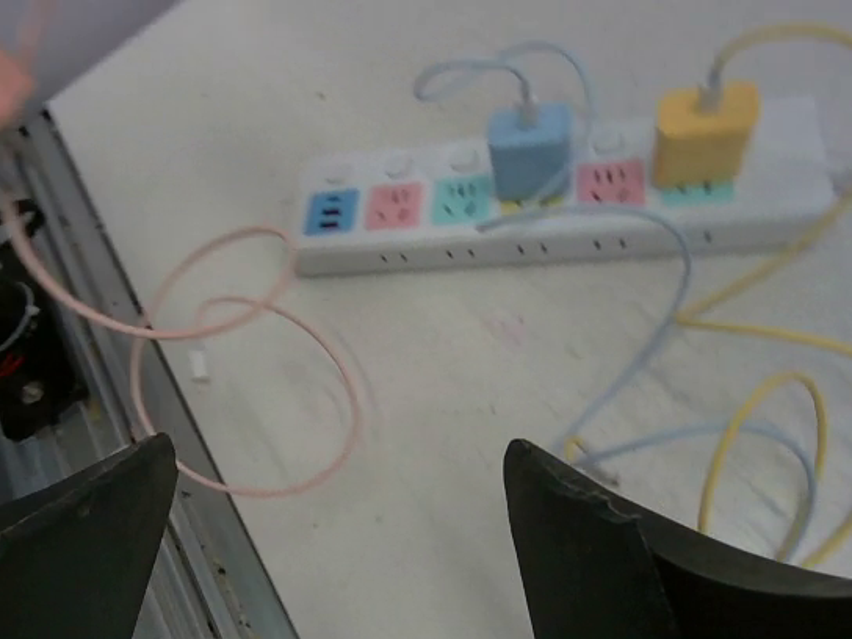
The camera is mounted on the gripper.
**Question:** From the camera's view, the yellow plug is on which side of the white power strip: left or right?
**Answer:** Right

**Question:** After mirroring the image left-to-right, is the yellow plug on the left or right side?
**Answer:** Left

